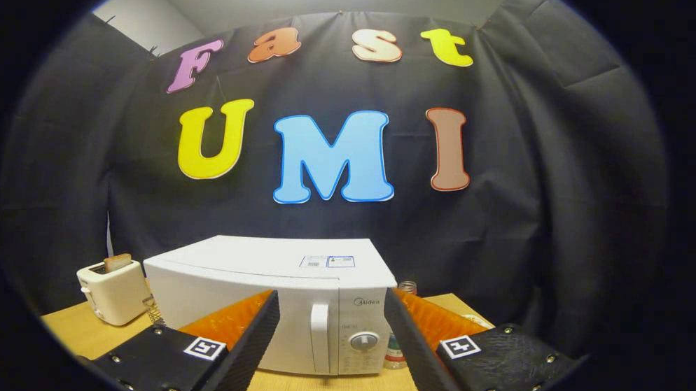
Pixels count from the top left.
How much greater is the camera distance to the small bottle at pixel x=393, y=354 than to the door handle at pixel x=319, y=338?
approximately 4.3 cm
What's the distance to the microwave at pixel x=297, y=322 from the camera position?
approximately 24.1 cm
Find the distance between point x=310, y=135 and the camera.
approximately 65.8 cm
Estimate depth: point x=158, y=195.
approximately 63.2 cm
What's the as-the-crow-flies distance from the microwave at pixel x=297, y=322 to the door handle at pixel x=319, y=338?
approximately 3.7 cm
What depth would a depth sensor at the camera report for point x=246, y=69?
approximately 68.5 cm
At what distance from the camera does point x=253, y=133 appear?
approximately 66.3 cm
